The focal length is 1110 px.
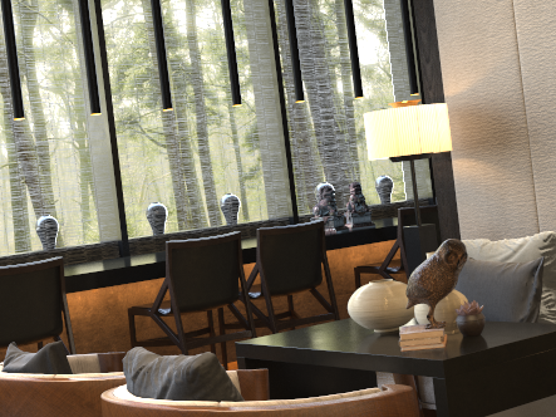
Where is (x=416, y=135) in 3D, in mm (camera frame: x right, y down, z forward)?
(595, -316, 4765)

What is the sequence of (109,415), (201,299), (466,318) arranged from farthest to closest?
1. (201,299)
2. (466,318)
3. (109,415)

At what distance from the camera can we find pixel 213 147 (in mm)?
8357

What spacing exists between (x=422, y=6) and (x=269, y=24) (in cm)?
362

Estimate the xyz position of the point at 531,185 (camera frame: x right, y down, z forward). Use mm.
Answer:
(1088, -100, 4747)

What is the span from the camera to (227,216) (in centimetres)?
840

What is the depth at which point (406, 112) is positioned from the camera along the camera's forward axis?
4.76m

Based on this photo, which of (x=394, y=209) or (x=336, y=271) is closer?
(x=336, y=271)

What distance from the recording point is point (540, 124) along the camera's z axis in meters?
4.67

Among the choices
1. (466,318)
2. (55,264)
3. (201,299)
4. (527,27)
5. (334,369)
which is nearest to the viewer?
(466,318)

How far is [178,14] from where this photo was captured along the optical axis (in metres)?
8.24

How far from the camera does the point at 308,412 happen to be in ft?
7.77

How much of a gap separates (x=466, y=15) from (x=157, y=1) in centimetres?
239

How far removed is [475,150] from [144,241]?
3.54m

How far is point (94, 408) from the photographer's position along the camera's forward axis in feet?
10.0

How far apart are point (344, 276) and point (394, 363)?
421 cm

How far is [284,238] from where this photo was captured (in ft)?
20.2

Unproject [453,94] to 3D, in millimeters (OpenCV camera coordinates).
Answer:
(805, -520, 5062)

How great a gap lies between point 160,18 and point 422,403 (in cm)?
327

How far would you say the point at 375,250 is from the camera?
7.57m

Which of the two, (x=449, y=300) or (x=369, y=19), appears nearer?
(x=449, y=300)

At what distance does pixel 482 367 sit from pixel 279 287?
3147 mm
